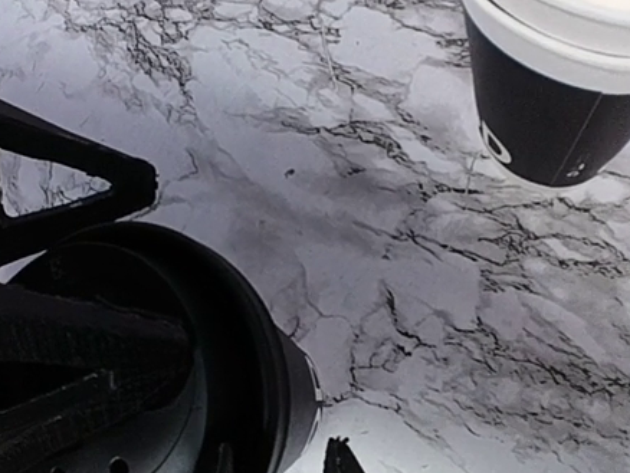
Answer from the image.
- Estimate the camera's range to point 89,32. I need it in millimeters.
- 315 millimetres
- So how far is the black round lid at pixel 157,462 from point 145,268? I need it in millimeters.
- 41 millimetres
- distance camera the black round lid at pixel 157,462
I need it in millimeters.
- 87 millimetres
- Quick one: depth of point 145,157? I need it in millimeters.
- 263 millimetres
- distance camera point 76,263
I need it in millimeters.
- 109 millimetres
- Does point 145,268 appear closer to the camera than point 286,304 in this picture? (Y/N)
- Y
